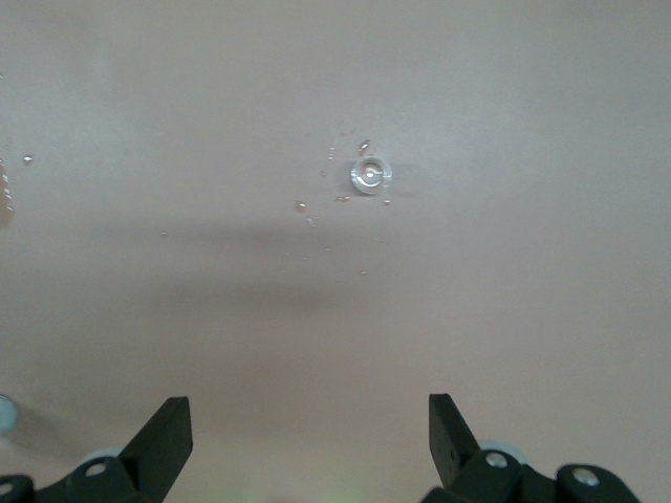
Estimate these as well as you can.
**What margin of depth does the spot at pixel (91, 297) have over the spot at pixel (171, 458)? Give it in centimeters. Just the number.**
51.5

**What margin of depth does the spot at pixel (208, 109) have over the spot at pixel (600, 475)? Give it in centimeters. Just the number.**
49.5

**What margin of depth does the spot at pixel (113, 396) have over the spot at pixel (485, 28)? Give it in centimeters. Just the number.**
12.9

**The spot at pixel (648, 279): less than 100 cm from camera?**
yes

**how far is it the spot at pixel (648, 279) to the spot at pixel (171, 458)
Give it in centimeters. Just the number.**
69.3

